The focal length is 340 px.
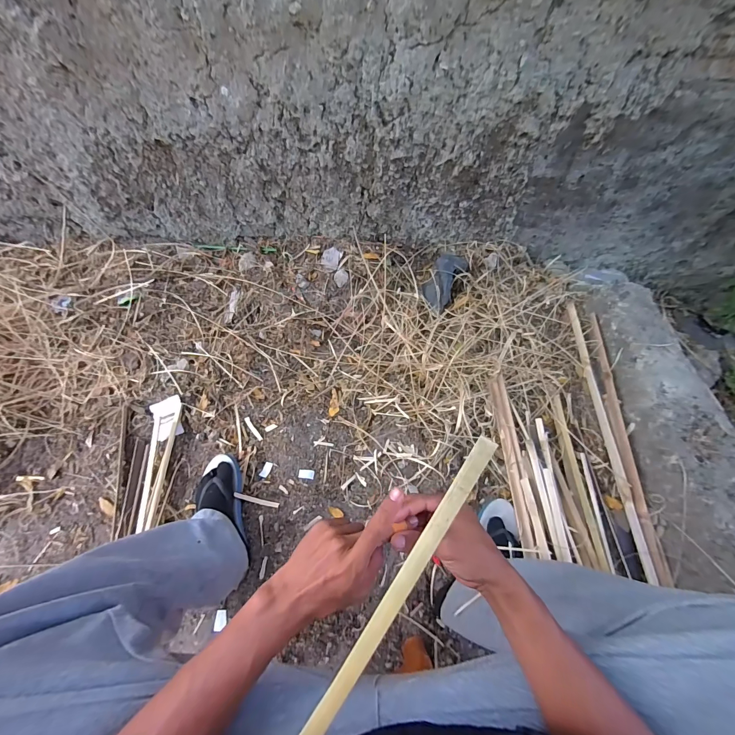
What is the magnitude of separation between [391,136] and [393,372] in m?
0.574

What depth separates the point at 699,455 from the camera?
0.730 m

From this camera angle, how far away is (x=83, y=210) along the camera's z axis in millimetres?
923

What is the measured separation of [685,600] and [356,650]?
411 millimetres

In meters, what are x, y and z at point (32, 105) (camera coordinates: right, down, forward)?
(-0.718, -0.562, 0.719)

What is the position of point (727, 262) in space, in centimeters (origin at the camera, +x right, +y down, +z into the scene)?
(130.2, -37.9, 121.6)

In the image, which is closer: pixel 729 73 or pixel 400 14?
pixel 400 14

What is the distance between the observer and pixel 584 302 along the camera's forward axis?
0.995m

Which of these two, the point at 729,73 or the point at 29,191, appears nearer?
the point at 729,73

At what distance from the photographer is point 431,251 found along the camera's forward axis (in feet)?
3.483

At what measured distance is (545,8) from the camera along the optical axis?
632 millimetres

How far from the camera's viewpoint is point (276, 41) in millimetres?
660

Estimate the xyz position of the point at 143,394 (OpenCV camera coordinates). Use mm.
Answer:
(-569, 69, 853)

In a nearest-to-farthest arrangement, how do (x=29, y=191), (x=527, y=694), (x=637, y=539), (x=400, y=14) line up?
(x=527, y=694) → (x=400, y=14) → (x=637, y=539) → (x=29, y=191)

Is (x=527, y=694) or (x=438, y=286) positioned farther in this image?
(x=438, y=286)

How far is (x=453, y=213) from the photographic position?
0.988 metres

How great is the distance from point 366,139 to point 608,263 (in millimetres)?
950

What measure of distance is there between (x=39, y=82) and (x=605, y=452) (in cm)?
146.5

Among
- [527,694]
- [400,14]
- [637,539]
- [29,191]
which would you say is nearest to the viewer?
[527,694]

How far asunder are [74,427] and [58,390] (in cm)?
10.5

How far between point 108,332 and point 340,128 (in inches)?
31.16

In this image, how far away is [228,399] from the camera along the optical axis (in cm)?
85.1

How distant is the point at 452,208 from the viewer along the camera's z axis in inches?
38.26
